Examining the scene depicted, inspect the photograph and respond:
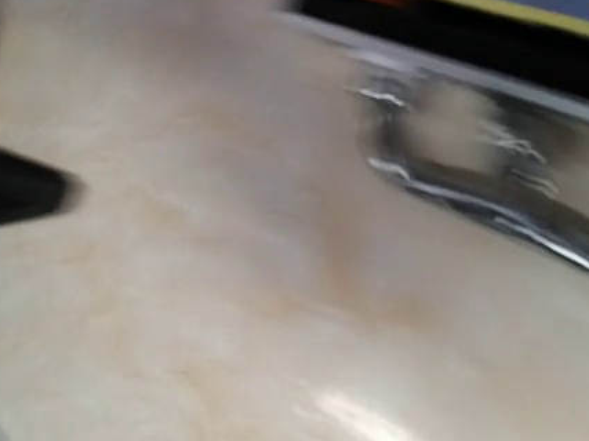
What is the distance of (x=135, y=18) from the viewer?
1.210ft

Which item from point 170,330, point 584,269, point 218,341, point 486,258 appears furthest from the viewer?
point 170,330

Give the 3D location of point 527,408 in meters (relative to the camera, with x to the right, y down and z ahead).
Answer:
(0.070, 0.057, 0.203)

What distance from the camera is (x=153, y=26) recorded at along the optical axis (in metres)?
0.356

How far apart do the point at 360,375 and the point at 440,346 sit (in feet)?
0.112

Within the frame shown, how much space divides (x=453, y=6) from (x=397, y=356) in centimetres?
11.6

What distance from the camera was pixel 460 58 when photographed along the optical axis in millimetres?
196

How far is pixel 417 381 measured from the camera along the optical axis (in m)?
0.230

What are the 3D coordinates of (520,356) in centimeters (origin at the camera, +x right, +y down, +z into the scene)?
(6.9, 4.2, 20.7)

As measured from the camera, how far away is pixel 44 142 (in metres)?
0.419

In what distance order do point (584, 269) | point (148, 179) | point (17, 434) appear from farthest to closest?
1. point (17, 434)
2. point (148, 179)
3. point (584, 269)

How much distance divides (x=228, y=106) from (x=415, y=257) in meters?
0.119

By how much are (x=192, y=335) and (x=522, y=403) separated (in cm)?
15.3

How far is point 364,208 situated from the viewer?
252 mm

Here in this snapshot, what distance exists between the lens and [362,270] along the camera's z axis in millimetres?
250

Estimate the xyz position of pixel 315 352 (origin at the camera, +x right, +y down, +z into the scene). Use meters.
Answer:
(0.008, 0.049, 0.260)

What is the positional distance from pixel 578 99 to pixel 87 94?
11.60 inches

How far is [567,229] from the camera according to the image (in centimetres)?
19.4

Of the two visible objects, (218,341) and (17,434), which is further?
(17,434)

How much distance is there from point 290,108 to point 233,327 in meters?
0.093

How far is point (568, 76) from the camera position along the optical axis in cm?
17.5

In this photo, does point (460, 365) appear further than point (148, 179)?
No

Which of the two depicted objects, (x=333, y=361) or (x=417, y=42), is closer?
(x=417, y=42)
